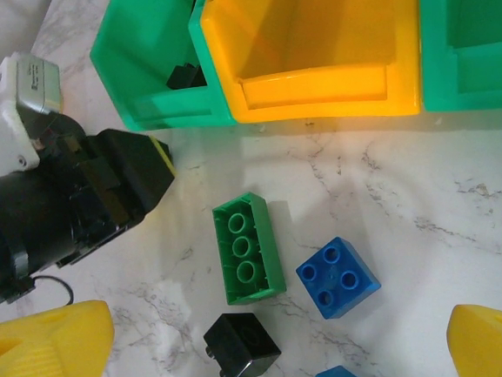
Question: how much to move the arm left or right and up or down so it lines up with the white tag at (26, 80)
(Unit: millimeters) Answer in a sentence.
Answer: The offset is 157 mm to the left and 45 mm up.

Question: How far ahead, along the approach direction, is the white tag at (26, 80) from the gripper fingers? (Unit: millimeters) Tell me briefly.
Answer: 146 mm or so.

